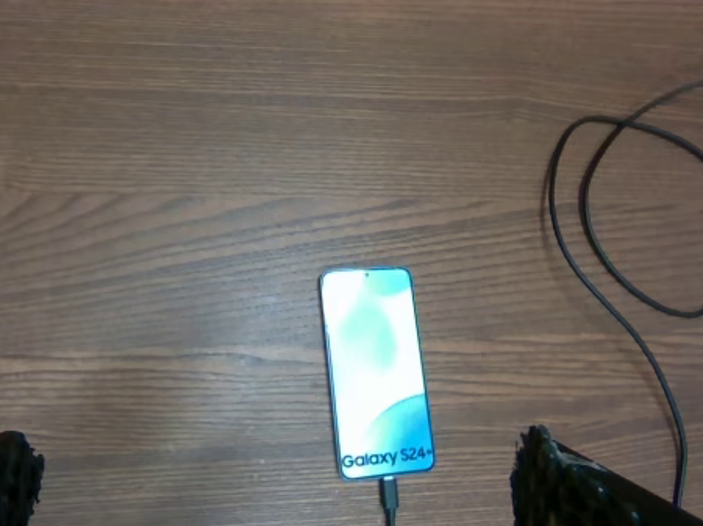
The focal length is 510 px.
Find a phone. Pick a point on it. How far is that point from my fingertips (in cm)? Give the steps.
Where the fingertips would meet: at (277, 461), depth ~ 9.5 cm
Phone: at (383, 434), depth ~ 38.0 cm
Forward = object depth - fingertip depth = 38.0 - 9.5 = 28.5 cm
Right of the fingertips ~ 7.6 cm
Down from the fingertips ~ 8.1 cm
Total distance = sqrt(forward**2 + right**2 + down**2) = sqrt(28.5**2 + 7.6**2 + 8.1**2) = 30.6 cm
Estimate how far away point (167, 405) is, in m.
0.366
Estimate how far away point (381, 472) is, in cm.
37.4
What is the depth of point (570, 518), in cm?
8.1
